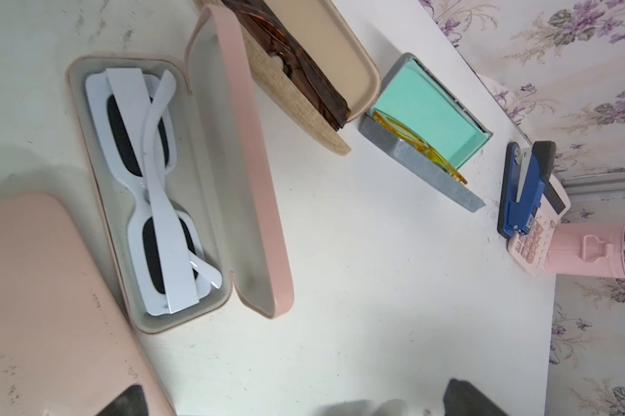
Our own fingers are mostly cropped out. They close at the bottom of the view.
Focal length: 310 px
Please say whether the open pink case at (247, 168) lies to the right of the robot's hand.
Nope
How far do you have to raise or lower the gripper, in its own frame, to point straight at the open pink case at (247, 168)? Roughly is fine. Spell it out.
Up thirty-eight millimetres
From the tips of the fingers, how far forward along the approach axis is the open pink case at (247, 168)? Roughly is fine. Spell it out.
One hundred one millimetres
